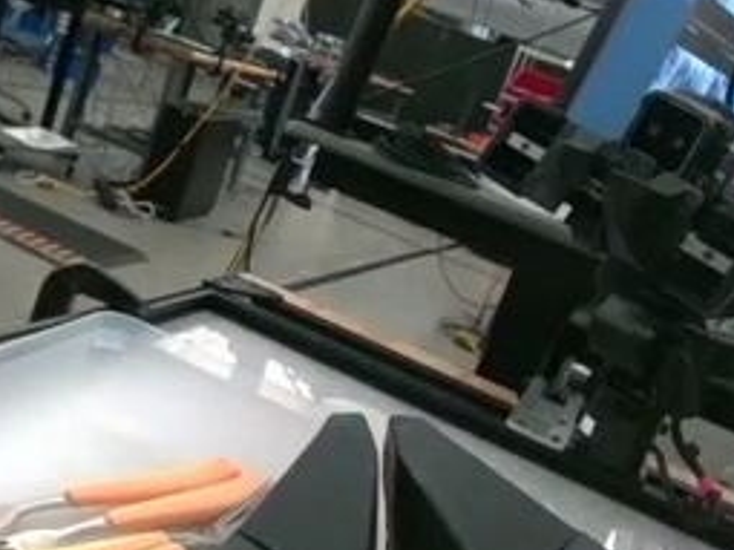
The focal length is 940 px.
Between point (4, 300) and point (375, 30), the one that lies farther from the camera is point (4, 300).
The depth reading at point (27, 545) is 1.3 feet.
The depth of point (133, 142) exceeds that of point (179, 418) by 14.6 feet.
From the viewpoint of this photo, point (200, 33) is 17.0 feet away.
